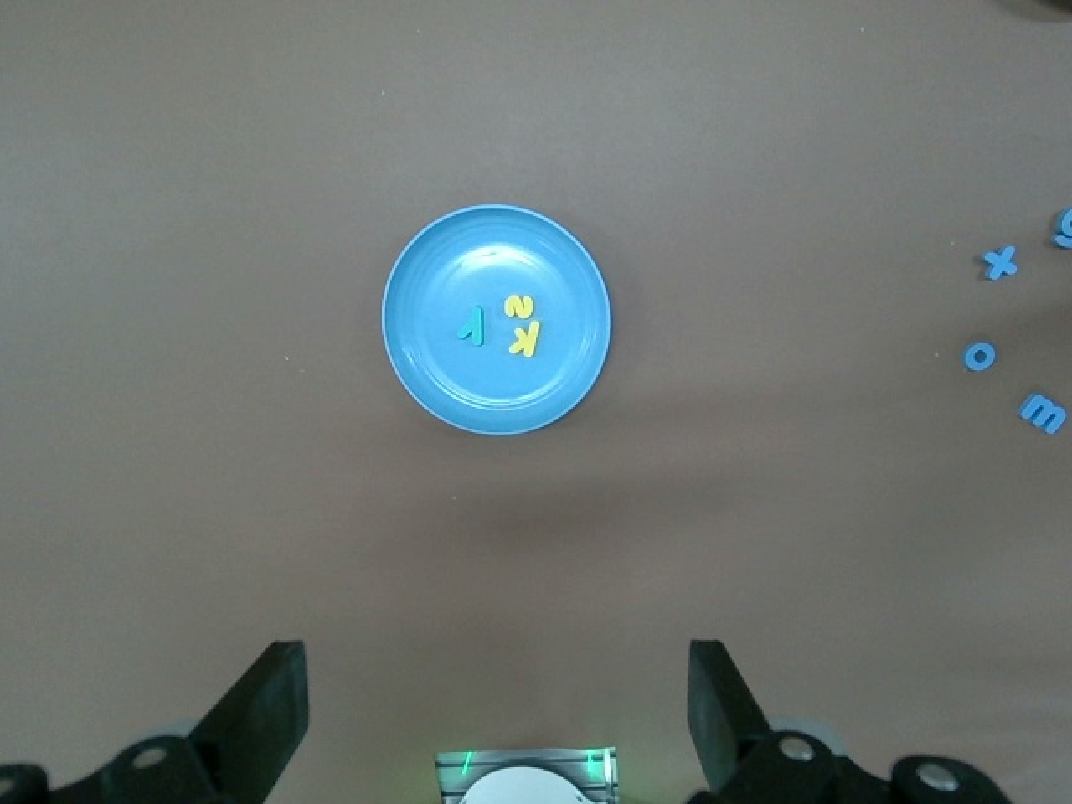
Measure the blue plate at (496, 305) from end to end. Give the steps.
Physical size ~ 19.7 cm
Edge pixels: (496, 206), (496, 434)
Apparent size = 434 - 206 = 228 px
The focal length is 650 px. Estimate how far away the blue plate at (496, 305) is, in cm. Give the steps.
Depth = focal length * physical size / apparent size = 650 * 19.7 / 228 = 56.2 cm
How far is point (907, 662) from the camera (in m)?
0.65
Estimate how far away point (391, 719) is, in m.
0.69
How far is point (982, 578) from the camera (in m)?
0.62
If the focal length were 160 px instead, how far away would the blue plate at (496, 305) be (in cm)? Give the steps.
Depth = focal length * physical size / apparent size = 160 * 19.7 / 228 = 13.8 cm
